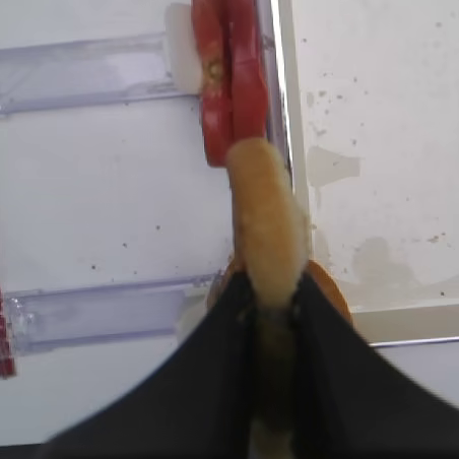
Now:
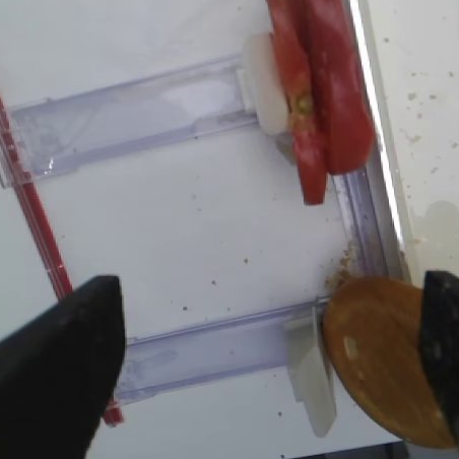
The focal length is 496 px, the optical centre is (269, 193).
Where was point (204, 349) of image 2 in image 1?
[106, 309]
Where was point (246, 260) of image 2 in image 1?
[157, 227]
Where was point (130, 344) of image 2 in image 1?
[34, 296]
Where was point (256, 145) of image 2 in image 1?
[180, 118]
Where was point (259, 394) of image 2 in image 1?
[153, 360]
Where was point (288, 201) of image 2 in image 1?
[204, 174]
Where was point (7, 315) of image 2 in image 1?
out of view
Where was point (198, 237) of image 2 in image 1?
[116, 197]
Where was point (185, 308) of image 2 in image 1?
[94, 267]
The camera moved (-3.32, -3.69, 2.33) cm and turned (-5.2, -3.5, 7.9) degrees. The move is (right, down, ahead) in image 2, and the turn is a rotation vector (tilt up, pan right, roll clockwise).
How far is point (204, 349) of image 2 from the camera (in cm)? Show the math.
Match in image 1: (106, 309)
Lens distortion: small
With the camera's turn undone = (106, 309) rotated by (5.2, 3.5, -7.9) degrees = (155, 279)
Parallax in y = 279 - 349 = -70 px
Pixels from centre = 279 - 193 = 86 px
Depth = (focal length * move down - pixels from centre * move ahead) / parallax = (496 * (-3.69) - 86 * 2.33) / (-70) = (-1830.24 - 200.38) / (-70) = -2030.62 / (-70) = 29.0 cm
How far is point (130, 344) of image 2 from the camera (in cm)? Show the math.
Match in image 1: (34, 296)
Lens distortion: small
With the camera's turn undone = (34, 296) rotated by (5.2, 3.5, -7.9) degrees = (86, 276)
Parallax in y = 276 - 344 = -68 px
Pixels from centre = 276 - 193 = 83 px
Depth = (focal length * move down - pixels from centre * move ahead) / parallax = (496 * (-3.69) - 83 * 2.33) / (-68) = (-1830.24 - 193.39) / (-68) = -2023.63 / (-68) = 29.8 cm
